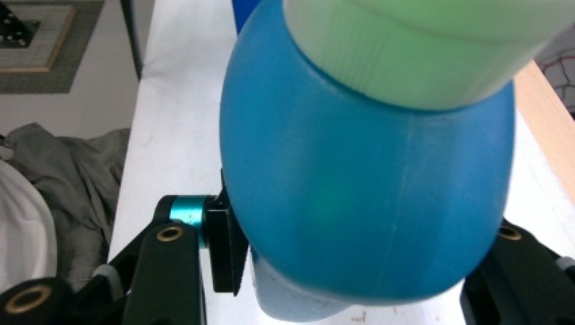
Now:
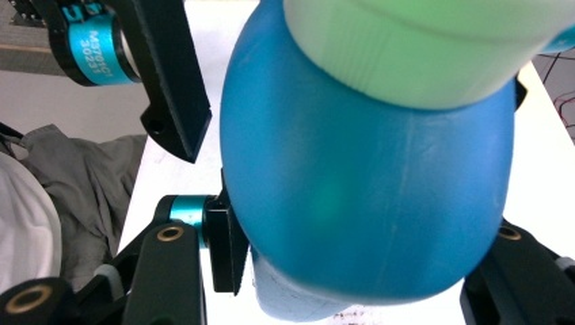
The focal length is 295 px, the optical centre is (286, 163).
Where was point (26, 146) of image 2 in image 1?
[10, 146]
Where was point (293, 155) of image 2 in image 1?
moved
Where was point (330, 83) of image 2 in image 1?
moved
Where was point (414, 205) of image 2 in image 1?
moved
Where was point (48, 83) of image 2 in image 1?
[32, 102]
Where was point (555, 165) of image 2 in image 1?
[536, 111]
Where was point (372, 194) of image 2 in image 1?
moved
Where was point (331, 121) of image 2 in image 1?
moved
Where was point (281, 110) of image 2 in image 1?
moved
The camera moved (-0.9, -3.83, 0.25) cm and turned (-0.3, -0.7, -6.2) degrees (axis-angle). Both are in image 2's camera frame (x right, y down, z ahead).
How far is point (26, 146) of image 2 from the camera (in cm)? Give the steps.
Same point in image 1: (10, 146)
Lens distortion: small
Corrected for the turn = (10, 146) rotated by (0.3, 0.7, 6.2) degrees = (20, 115)
Shift in y = 115 - 146 = -31 px
Pixels from centre = 115 - 163 = -48 px
Depth = (focal length * move down - pixels from centre * move ahead) / shift = (295 * (-3.83) - (-48) * 0.25) / (-31) = (-1129.85 - (-12)) / (-31) = -1117.85 / (-31) = 36.1 cm
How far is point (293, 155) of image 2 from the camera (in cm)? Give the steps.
Same point in image 1: it moved, so can't triangulate
Depth ≈ 4.6 cm
